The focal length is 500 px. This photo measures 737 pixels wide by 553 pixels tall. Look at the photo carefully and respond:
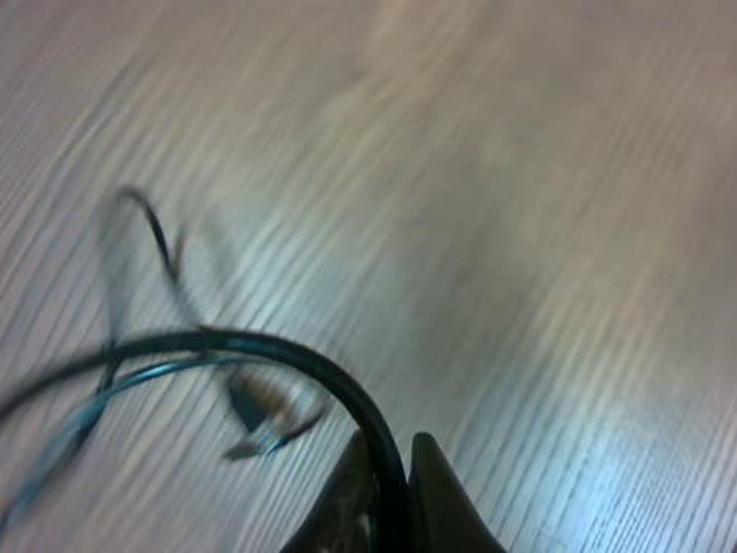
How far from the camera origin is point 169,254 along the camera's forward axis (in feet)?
0.997

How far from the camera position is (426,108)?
1.013 feet

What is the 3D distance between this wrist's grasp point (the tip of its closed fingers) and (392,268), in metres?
0.212

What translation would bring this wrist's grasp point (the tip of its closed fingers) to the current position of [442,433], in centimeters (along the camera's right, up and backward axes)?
(3.8, -6.0, -20.3)

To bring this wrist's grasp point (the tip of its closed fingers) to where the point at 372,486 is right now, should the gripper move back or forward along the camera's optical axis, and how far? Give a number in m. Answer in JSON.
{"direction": "back", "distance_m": 0.022}

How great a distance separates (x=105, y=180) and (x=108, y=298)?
0.070 m

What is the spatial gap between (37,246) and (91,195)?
4.2cm

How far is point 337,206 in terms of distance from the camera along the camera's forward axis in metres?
0.305

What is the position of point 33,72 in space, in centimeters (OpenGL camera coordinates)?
(-20.0, 12.2, -31.0)

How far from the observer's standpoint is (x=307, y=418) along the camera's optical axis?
0.978 feet

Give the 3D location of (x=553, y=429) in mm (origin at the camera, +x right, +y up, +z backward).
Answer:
(114, -94, -297)

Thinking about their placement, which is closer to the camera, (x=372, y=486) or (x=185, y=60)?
(x=372, y=486)

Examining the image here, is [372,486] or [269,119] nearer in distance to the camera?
[372,486]

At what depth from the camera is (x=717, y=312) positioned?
0.301m

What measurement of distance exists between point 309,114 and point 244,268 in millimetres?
102

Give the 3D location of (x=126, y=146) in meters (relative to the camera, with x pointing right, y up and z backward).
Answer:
(-0.144, 0.078, -0.308)

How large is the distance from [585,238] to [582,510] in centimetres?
16.7

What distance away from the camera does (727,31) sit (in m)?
0.311

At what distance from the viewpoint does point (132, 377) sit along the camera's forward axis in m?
0.300

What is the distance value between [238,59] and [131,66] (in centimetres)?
6.4

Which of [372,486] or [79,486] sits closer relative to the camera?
[372,486]

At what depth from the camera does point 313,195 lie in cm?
30.6

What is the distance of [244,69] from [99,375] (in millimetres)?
201

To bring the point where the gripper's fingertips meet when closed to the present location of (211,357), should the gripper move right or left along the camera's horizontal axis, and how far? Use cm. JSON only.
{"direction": "left", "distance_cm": 9.9}

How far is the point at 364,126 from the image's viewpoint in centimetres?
30.8
